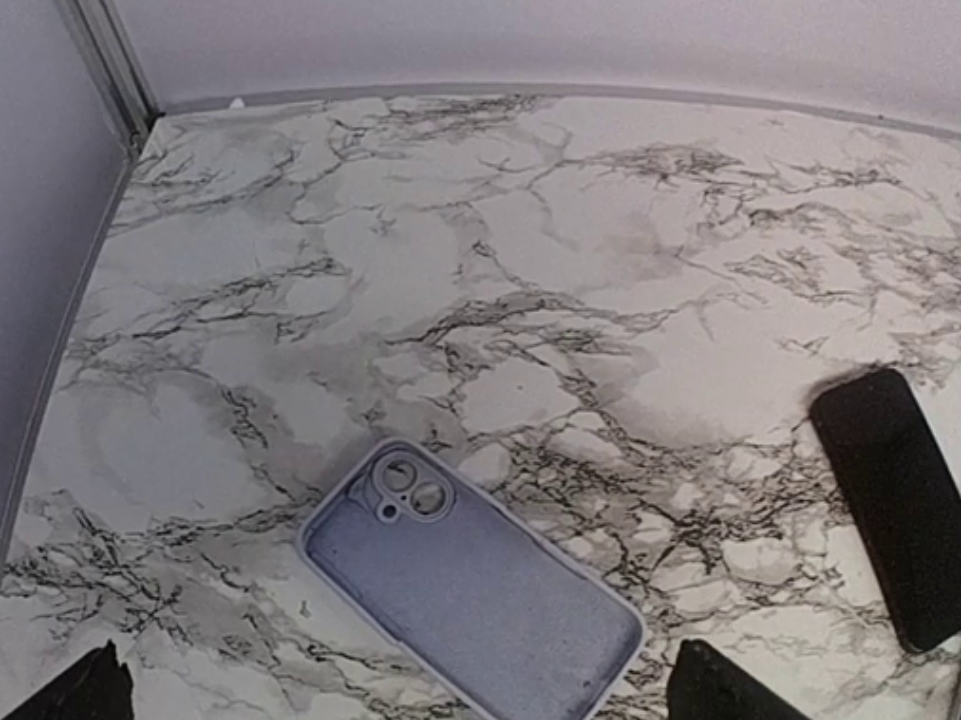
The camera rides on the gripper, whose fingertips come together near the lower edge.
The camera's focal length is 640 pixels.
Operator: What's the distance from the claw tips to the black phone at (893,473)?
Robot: roughly 30.4 centimetres
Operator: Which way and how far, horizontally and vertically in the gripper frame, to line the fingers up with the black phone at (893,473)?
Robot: Aligning the claw with the black phone at (893,473) in the end effector's frame takes 25.6 centimetres to the right and 7.4 centimetres down.
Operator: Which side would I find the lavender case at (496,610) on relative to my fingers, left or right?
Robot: The answer is right.
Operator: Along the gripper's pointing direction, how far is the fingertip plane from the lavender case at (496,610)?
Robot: About 12.8 centimetres along the axis.
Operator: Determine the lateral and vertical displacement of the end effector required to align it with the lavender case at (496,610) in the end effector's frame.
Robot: Move the gripper 4.4 centimetres to the right and 11.9 centimetres down.
